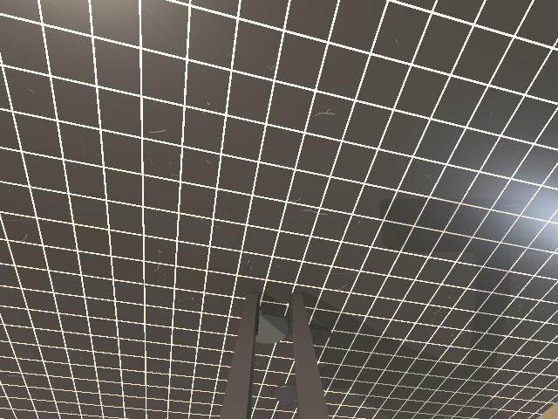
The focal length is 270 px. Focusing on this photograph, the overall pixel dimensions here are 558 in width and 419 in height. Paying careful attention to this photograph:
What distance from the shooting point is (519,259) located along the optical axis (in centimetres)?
14.6

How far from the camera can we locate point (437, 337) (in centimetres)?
17.5

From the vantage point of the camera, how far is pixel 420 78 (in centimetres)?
10.3

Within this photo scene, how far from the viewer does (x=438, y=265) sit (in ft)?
0.482

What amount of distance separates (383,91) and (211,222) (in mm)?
94

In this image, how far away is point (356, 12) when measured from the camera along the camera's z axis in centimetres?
9.3

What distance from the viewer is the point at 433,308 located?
0.162 meters

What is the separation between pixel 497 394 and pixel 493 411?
0.026 meters

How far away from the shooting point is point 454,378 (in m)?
0.197

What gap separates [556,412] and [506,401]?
234.3cm

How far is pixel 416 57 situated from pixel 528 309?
0.168 metres

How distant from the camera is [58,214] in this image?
127mm

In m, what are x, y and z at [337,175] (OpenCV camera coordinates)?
(0.027, -0.015, 0.121)

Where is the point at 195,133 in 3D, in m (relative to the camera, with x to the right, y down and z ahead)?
(-0.034, -0.032, 0.111)
